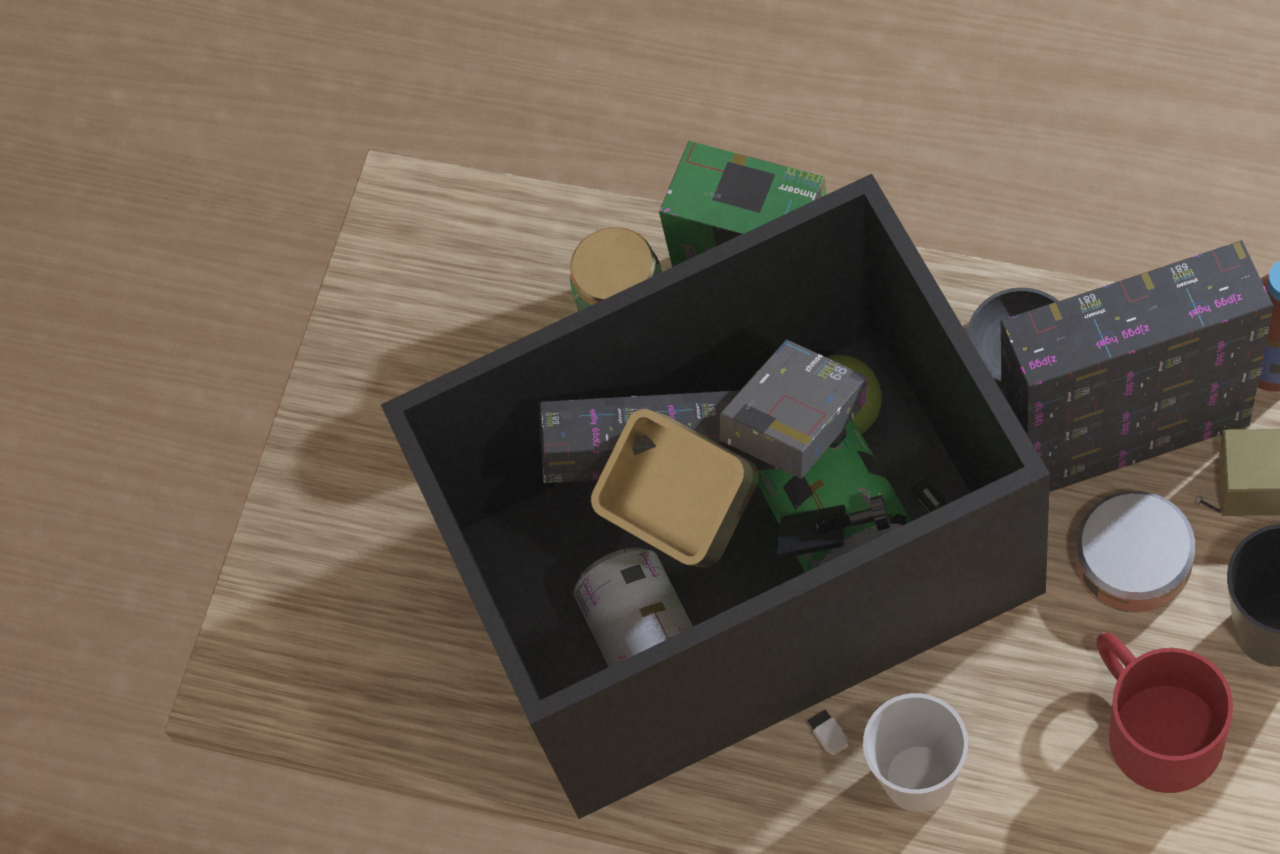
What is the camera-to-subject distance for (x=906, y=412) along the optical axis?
2041 mm

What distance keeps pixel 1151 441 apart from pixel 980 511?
0.836 ft

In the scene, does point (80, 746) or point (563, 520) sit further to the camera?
point (80, 746)

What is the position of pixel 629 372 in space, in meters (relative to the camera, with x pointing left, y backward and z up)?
(0.008, -1.949, 0.040)

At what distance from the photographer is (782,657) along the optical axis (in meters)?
1.844

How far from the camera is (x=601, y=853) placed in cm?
268.2

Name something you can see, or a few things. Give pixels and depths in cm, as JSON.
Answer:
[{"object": "tray", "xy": [675, 489], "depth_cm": 185.6}, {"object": "bolt", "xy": [859, 518], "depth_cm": 185.1}]

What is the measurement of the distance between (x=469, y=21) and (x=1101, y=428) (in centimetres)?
138.5

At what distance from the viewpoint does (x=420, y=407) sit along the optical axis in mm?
1857

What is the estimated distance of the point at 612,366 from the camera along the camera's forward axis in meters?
1.930

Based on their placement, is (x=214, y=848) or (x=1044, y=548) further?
(x=214, y=848)

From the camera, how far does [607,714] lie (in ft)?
5.872

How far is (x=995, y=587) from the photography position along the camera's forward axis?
6.275ft

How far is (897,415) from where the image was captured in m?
2.041

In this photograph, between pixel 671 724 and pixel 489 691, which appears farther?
pixel 489 691

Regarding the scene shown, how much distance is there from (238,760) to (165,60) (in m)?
0.871

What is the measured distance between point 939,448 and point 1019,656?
17.5cm

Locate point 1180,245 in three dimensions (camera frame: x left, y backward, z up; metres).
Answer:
(-0.581, -2.881, 0.195)
